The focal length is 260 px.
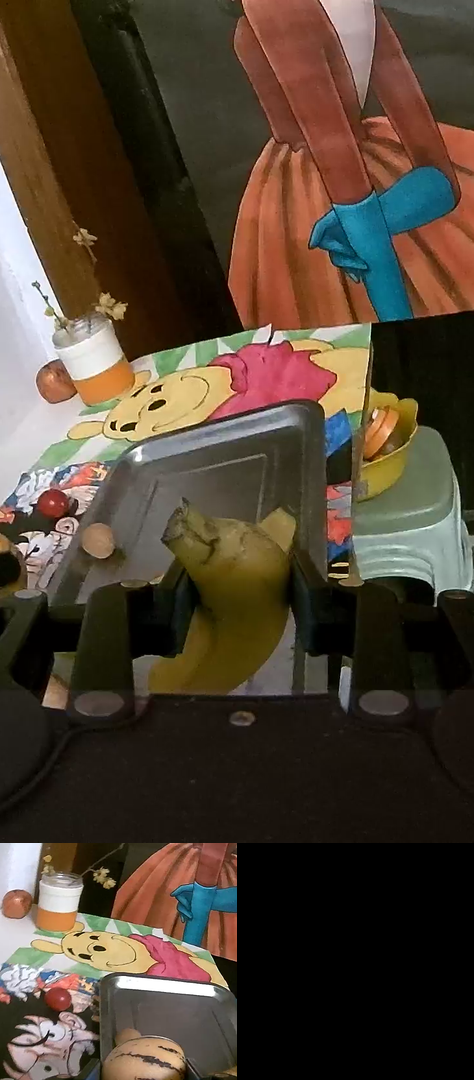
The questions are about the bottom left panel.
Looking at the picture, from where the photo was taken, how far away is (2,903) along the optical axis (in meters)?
0.538

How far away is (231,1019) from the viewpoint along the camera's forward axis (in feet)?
1.115

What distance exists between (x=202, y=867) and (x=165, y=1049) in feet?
2.345

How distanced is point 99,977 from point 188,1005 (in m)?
0.137

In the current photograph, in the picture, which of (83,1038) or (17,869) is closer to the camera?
(83,1038)

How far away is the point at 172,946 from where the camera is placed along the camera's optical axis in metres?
0.556

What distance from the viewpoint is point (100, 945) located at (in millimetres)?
489

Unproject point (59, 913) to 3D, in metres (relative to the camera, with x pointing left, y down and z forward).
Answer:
(0.111, -0.092, 0.475)

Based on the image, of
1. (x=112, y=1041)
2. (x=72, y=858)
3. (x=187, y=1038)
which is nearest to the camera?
(x=112, y=1041)

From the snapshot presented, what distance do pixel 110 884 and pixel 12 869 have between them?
10.56 inches

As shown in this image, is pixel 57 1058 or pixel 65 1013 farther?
pixel 65 1013

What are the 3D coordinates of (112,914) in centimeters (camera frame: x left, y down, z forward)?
(2.0, -15.0, 81.5)

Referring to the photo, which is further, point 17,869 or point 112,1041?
point 17,869

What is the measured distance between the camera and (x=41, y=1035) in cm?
25.9

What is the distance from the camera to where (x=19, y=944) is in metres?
0.429

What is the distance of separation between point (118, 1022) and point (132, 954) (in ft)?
0.651

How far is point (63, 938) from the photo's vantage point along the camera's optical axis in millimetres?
484

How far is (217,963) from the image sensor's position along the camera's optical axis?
0.861 metres

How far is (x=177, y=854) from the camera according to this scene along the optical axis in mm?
710

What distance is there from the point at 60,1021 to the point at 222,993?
24.8cm

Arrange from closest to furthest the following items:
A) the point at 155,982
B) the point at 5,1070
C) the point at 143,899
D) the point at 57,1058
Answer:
the point at 5,1070 → the point at 57,1058 → the point at 155,982 → the point at 143,899

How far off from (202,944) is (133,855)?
0.363 m

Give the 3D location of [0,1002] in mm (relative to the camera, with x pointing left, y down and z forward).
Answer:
(144, 45, 287)
